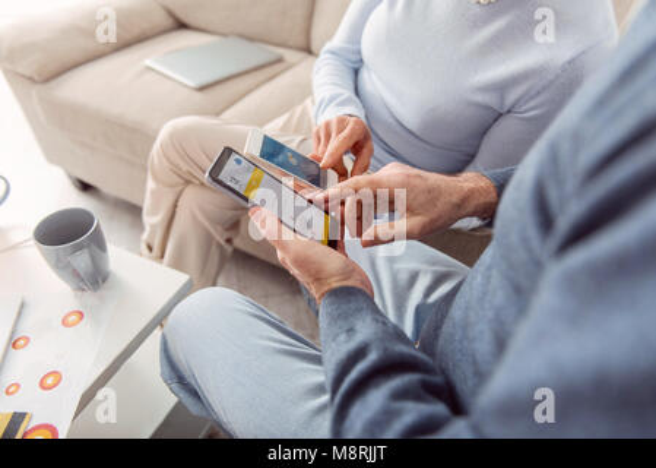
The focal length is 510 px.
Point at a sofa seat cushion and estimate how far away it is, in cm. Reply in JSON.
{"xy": [140, 94], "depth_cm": 119.2}
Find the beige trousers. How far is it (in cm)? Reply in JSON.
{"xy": [195, 204], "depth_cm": 97.1}
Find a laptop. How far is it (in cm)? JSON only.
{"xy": [212, 62], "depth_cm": 128.7}
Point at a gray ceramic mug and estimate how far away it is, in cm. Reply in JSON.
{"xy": [75, 247], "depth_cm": 63.7}
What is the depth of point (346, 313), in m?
0.559
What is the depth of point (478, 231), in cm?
88.6
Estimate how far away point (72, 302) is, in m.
0.696
